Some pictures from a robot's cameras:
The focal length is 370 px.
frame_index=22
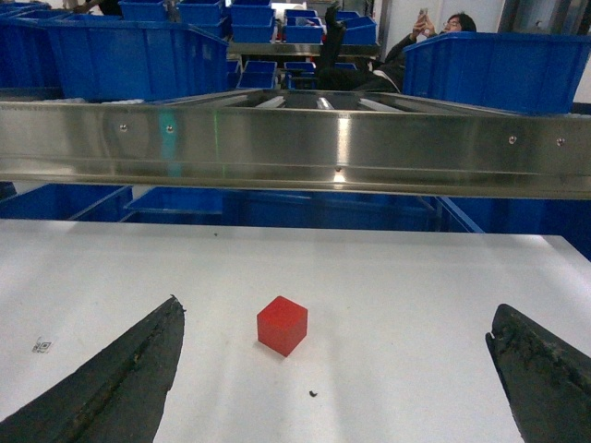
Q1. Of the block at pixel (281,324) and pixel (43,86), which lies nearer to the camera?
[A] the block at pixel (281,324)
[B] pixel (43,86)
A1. A

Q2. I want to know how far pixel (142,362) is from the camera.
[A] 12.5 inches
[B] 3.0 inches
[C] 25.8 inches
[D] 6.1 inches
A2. B

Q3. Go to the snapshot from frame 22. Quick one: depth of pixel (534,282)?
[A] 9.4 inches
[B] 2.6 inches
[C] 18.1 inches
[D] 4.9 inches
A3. C

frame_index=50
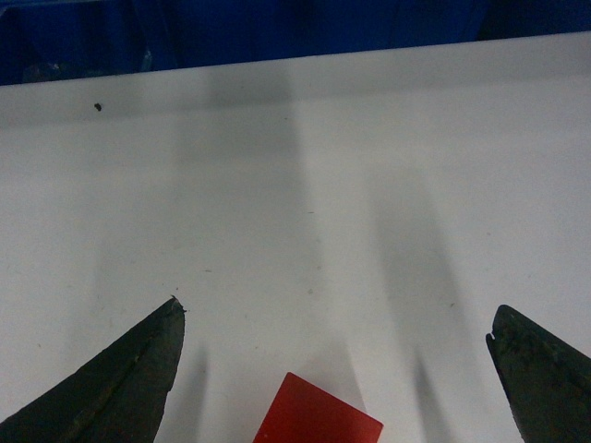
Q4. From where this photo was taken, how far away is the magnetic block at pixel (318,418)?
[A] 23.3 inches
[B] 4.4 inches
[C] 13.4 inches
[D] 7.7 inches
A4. B

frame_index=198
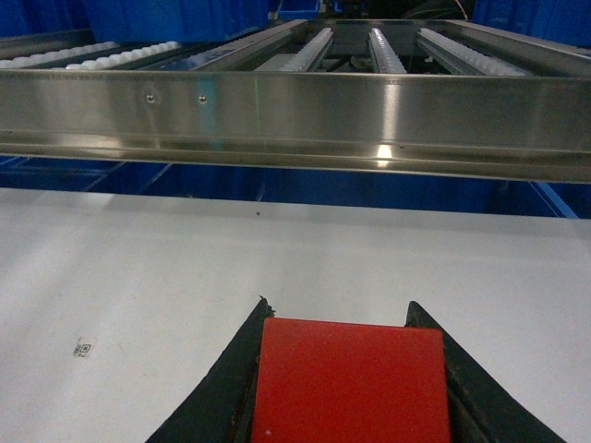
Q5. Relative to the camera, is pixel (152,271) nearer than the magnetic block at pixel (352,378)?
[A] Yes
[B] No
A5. B

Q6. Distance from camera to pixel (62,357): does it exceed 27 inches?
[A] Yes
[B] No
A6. B

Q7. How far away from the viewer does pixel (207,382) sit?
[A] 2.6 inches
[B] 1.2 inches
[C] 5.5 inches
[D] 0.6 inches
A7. A

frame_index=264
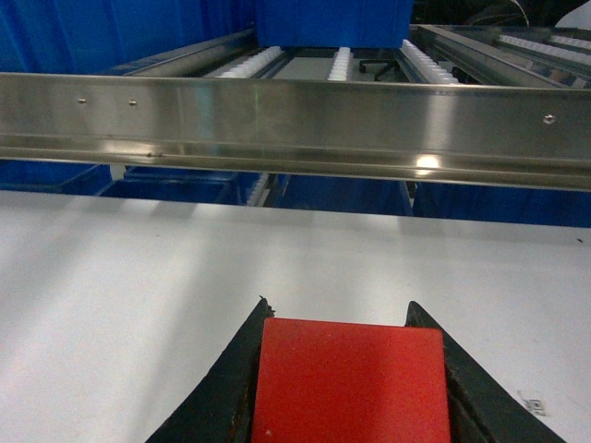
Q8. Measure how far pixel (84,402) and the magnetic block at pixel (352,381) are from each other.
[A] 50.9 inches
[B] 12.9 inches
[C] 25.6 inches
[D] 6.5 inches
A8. B

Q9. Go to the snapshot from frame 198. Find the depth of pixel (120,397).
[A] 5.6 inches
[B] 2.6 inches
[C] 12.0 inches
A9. C

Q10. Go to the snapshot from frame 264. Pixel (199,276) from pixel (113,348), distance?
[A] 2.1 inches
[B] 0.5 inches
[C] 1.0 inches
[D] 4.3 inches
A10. D

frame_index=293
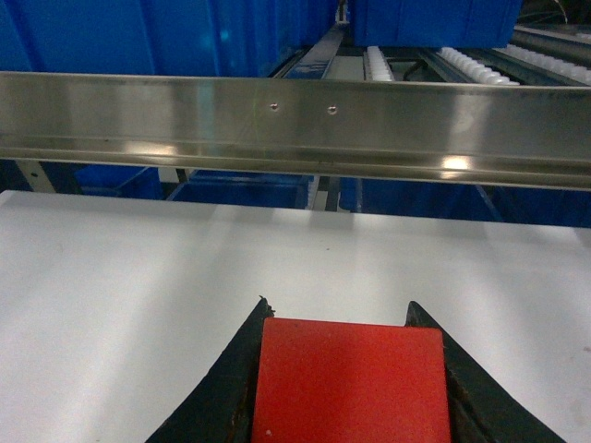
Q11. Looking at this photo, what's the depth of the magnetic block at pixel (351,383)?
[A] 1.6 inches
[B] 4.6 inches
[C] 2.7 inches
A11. C

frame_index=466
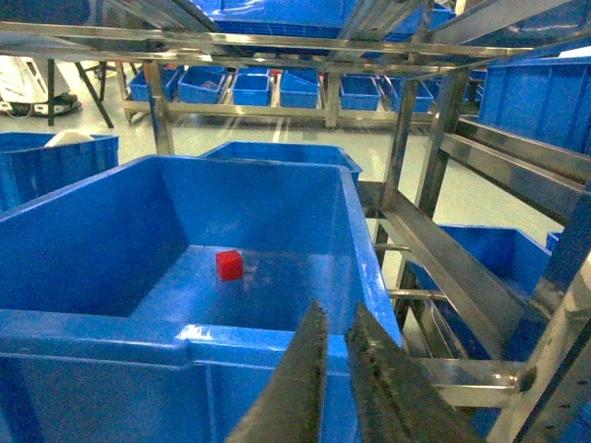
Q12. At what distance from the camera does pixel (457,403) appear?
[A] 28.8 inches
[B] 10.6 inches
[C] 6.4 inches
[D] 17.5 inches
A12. D

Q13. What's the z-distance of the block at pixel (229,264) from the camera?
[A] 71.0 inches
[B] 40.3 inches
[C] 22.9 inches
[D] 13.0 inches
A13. C

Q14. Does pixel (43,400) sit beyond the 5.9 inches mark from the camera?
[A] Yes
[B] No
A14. A

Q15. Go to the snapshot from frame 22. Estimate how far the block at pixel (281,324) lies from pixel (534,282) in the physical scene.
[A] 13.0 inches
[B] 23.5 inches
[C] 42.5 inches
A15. A

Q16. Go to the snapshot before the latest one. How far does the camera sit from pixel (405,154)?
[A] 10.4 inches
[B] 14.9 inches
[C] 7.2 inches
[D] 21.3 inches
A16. B

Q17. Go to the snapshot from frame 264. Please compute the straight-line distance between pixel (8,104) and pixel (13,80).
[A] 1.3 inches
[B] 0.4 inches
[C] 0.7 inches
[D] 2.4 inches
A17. A

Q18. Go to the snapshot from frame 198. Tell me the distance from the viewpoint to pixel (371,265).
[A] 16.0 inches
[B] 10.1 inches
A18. A

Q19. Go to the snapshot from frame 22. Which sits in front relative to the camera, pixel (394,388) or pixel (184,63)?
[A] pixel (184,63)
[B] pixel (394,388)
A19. B

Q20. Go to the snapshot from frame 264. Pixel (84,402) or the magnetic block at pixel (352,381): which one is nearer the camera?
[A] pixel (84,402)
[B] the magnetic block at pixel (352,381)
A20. B

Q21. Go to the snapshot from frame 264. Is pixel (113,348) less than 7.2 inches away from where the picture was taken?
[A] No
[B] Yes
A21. A

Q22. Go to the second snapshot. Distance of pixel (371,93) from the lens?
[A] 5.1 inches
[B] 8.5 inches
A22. B

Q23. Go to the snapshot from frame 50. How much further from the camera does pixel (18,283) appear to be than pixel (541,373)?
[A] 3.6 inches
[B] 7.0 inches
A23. A

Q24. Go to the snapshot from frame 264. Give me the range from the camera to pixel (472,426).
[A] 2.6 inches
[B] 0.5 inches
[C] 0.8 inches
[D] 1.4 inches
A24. A

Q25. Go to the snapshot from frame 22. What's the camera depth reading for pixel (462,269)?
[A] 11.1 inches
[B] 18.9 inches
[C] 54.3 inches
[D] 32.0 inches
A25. B

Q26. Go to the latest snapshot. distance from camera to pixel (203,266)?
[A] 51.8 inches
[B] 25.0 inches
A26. B

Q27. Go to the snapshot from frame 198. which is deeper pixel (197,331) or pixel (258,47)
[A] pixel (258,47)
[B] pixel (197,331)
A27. A

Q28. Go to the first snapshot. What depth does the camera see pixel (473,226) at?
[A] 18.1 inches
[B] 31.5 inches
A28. B

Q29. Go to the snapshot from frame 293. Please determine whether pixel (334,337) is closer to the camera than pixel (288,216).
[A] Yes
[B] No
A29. A

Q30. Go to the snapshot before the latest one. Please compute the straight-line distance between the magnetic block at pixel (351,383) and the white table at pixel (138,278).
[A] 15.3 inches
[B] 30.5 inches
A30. A

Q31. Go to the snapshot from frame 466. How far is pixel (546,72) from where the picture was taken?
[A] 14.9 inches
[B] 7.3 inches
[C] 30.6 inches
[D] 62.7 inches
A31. C

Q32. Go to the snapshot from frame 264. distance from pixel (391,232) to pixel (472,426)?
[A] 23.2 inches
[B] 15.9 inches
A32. B

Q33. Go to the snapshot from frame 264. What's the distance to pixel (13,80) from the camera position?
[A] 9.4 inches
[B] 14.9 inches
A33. B

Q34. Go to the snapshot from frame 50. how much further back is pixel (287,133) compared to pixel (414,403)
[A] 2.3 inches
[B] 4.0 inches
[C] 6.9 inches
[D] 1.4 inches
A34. A

